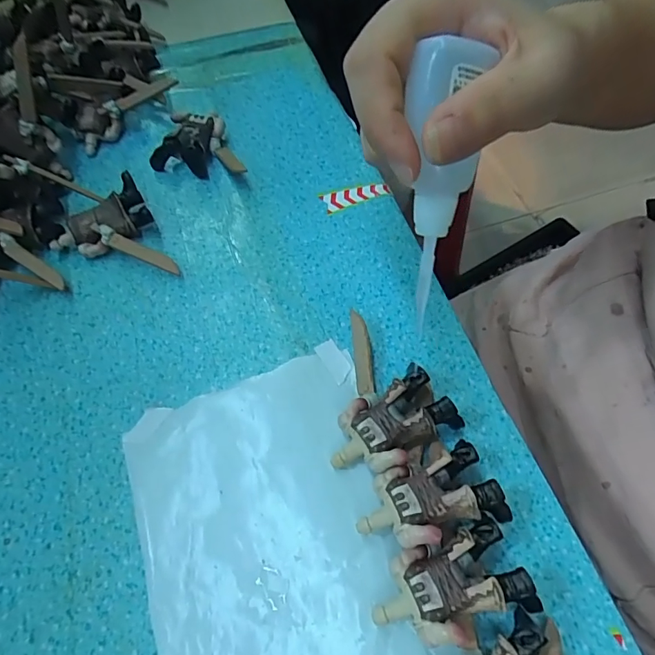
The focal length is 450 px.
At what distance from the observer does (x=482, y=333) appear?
399 millimetres

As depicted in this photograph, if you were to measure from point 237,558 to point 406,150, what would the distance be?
0.582ft

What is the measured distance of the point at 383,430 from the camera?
0.20 metres

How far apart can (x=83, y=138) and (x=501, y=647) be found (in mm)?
376

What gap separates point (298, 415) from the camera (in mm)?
222

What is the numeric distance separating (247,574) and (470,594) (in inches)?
3.58

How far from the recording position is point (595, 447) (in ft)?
0.94

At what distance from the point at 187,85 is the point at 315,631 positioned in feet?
1.21

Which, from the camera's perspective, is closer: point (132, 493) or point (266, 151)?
point (132, 493)

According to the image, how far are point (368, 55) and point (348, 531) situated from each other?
0.18 metres

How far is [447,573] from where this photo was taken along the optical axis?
0.17 m

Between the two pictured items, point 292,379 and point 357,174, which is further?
point 357,174

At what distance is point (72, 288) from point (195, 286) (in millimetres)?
72

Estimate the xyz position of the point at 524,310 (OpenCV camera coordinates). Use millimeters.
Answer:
(167, -14, 382)

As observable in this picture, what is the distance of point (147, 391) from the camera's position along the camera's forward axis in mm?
233

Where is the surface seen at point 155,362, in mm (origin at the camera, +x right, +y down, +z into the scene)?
(-92, 19, 241)

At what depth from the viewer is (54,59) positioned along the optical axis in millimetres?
322

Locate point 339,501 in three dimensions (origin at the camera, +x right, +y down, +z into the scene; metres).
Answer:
(0.005, 0.079, 0.202)

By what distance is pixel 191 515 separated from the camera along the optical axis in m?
0.20

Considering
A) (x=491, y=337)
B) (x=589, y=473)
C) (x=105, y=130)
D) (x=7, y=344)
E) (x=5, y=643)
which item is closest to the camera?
(x=5, y=643)

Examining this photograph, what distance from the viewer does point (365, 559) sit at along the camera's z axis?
0.19 m

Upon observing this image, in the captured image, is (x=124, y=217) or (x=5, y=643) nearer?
(x=5, y=643)

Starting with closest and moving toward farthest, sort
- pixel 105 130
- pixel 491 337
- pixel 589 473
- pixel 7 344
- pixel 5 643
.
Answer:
pixel 5 643
pixel 7 344
pixel 589 473
pixel 105 130
pixel 491 337
